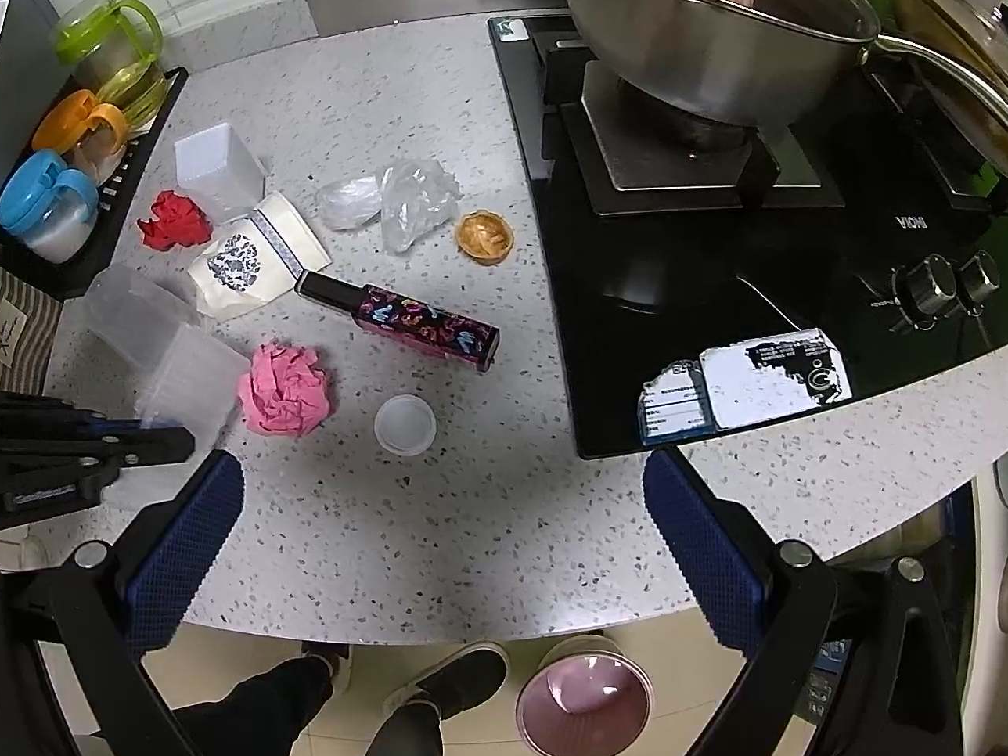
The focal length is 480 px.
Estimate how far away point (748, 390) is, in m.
0.232
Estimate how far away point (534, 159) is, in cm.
32.5
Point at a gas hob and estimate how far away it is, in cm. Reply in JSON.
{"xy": [752, 250], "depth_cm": 26.9}
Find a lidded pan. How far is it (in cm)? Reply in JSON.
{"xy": [713, 31], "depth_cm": 17.9}
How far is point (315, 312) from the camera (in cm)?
29.9
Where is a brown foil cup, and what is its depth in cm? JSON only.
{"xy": [484, 236], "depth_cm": 30.0}
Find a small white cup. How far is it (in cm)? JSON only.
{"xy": [405, 424], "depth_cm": 25.4}
